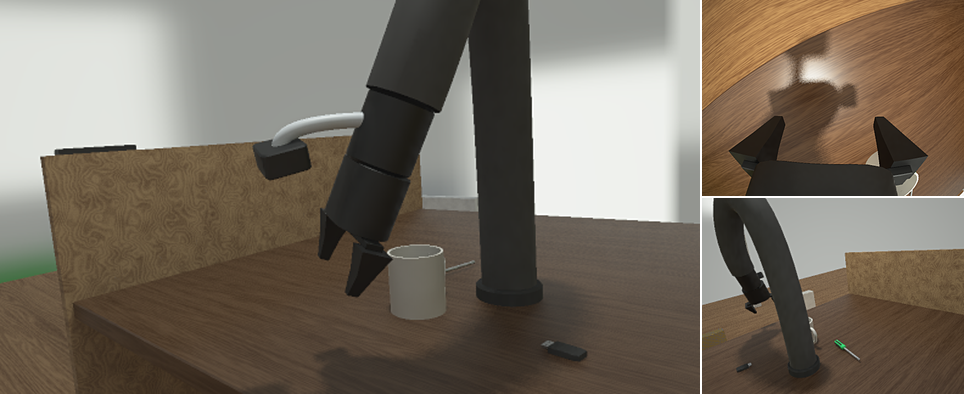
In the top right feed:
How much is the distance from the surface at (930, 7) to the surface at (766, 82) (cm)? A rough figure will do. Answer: Roughly 35 cm
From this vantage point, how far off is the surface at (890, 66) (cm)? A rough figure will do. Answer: Roughly 22 cm
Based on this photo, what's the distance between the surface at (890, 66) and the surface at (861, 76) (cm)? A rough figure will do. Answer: Roughly 5 cm
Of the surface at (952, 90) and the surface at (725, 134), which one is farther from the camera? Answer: The surface at (952, 90)
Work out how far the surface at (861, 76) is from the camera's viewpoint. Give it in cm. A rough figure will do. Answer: Roughly 22 cm
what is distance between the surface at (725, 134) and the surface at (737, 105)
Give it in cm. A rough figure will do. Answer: Roughly 6 cm
